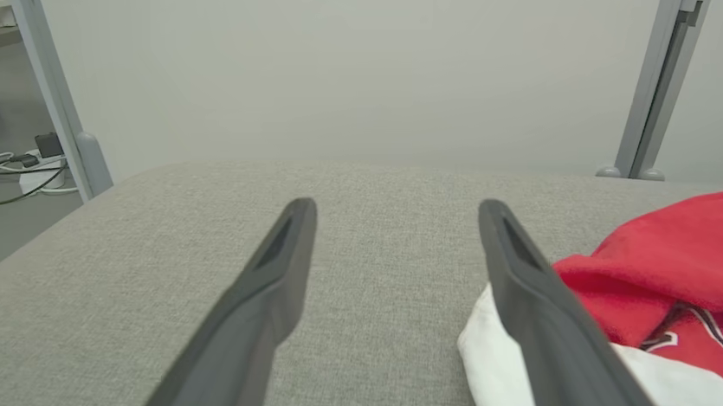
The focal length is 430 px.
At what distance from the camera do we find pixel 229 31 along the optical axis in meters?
0.677

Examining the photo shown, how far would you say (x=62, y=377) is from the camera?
0.760 feet

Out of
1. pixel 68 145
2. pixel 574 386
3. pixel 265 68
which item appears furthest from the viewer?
pixel 68 145

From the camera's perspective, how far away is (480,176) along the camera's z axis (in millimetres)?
397

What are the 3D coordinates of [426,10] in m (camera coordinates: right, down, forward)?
(0.092, -0.277, 0.591)

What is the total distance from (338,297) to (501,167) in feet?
1.664

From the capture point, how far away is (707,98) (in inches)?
22.08

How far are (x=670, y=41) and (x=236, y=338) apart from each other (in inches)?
28.12

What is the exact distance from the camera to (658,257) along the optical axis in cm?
19.6

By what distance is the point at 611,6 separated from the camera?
1.738ft

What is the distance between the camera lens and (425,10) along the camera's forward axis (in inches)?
23.30

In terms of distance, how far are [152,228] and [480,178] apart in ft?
0.927

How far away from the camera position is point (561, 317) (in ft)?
0.223

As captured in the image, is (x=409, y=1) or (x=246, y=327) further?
(x=409, y=1)

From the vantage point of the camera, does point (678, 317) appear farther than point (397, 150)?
No

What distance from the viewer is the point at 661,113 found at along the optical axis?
59.1 centimetres

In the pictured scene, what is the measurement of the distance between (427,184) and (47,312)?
28.5 cm

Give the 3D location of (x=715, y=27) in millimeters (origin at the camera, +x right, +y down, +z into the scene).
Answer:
(487, -243, 513)

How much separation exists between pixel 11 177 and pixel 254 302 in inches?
59.68

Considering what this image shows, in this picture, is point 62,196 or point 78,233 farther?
point 62,196

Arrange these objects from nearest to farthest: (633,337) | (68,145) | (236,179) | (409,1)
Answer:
1. (633,337)
2. (236,179)
3. (409,1)
4. (68,145)

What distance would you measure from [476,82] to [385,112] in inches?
6.06

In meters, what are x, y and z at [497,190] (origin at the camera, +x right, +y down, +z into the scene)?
(0.122, -0.011, 0.370)
